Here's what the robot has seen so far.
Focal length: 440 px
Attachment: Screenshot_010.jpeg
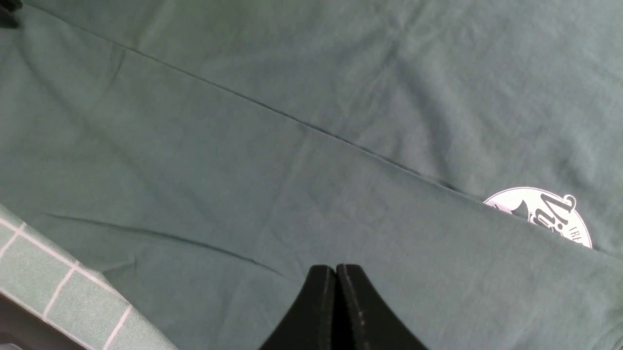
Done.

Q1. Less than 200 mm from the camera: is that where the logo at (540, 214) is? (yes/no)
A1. no

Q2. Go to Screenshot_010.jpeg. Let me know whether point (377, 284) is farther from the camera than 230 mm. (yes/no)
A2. yes

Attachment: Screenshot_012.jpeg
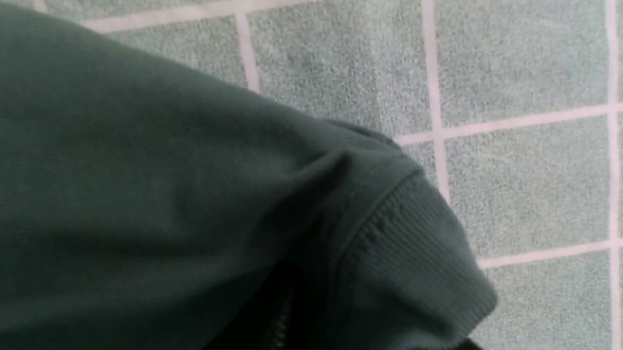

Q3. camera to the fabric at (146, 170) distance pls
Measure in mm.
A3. about 106 mm

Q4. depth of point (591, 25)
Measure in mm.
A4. about 119 mm

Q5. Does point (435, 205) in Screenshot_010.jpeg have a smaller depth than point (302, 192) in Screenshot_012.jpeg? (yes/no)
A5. no

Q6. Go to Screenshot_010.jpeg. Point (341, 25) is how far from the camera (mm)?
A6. about 322 mm

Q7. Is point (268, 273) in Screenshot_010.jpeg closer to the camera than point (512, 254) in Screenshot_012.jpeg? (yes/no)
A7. no

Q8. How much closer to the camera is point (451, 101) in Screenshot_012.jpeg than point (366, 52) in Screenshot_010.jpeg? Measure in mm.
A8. 198 mm

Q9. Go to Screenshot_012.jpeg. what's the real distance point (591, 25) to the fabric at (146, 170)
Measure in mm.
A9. about 122 mm

